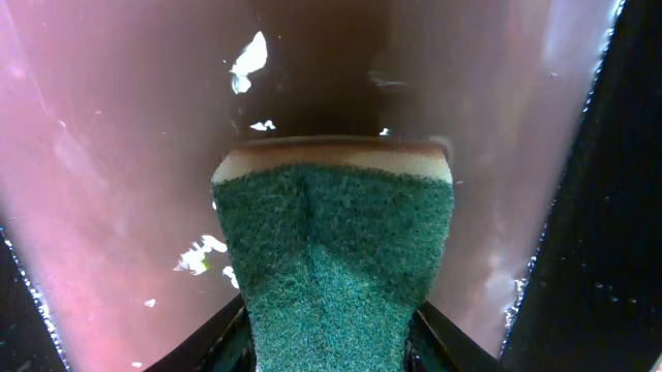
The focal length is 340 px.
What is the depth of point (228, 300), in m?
0.12
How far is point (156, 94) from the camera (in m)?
0.09
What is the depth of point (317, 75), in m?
0.09
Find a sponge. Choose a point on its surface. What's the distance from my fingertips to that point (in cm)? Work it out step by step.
Where the fingertips would meet: pixel (327, 307), depth ≈ 9.5 cm
Sponge: pixel (334, 210), depth ≈ 7.4 cm
Ahead = object depth − fingertip depth = 7.4 − 9.5 = -2.1 cm
Right of the fingertips ≈ 0.2 cm
Down from the fingertips ≈ -2.9 cm
Distance = √(ahead² + right² + down²) = √((-2.1)² + 0.2² + (-2.9)²) = 3.6 cm
